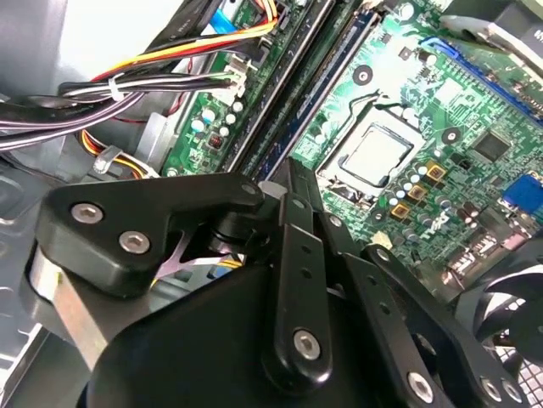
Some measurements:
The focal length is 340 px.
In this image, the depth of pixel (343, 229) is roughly 128 millimetres.
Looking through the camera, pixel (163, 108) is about 222 millimetres away.
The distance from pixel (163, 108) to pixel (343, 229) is 154 millimetres.
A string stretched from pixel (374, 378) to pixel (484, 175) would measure 220 millimetres.
